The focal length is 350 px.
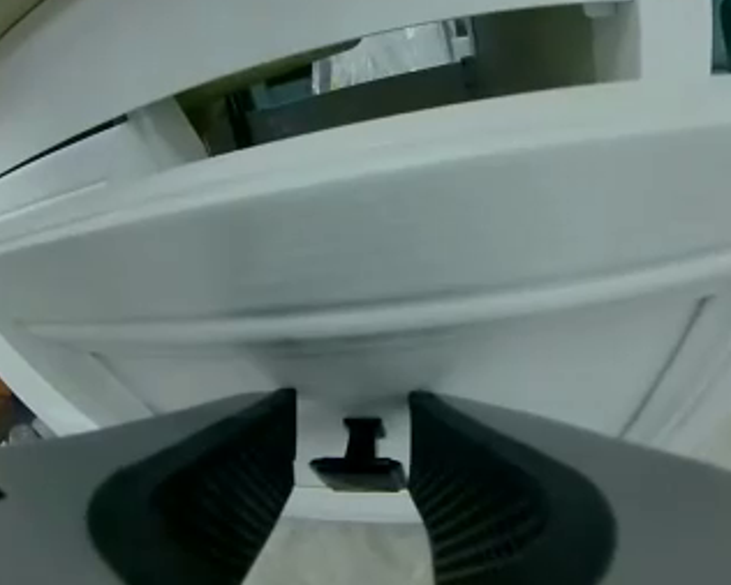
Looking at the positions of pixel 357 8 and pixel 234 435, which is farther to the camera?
pixel 357 8

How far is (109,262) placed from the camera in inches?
3.45

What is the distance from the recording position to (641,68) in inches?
4.80

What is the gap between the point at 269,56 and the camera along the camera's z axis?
0.458 ft

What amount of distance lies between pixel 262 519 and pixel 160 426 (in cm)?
4.2

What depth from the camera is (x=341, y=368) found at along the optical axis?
0.10m

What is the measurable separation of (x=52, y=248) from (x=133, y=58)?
128 millimetres

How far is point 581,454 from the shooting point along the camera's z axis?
0.218 feet

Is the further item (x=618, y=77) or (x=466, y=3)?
(x=618, y=77)

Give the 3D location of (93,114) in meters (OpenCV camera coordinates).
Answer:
(-0.171, -0.104, 0.164)

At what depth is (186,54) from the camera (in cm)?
13.9

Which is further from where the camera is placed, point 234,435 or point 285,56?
point 285,56

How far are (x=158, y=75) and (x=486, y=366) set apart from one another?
0.21 metres

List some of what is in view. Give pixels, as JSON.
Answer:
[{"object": "small dark drawer handle", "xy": [357, 449]}]

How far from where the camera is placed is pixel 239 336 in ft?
0.32

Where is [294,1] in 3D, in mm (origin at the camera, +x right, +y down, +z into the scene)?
(-32, -130, 121)

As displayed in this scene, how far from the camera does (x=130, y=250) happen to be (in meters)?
0.08

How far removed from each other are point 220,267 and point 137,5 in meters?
0.17
